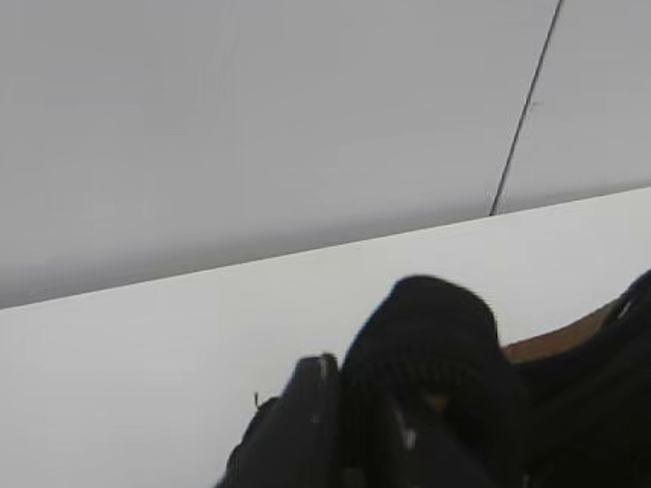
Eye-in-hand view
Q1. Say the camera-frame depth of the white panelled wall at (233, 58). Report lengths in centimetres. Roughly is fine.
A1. approx. 43 centimetres

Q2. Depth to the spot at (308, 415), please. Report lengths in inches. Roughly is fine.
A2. approx. 4 inches

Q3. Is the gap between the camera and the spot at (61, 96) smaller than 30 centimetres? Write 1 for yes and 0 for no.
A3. 0

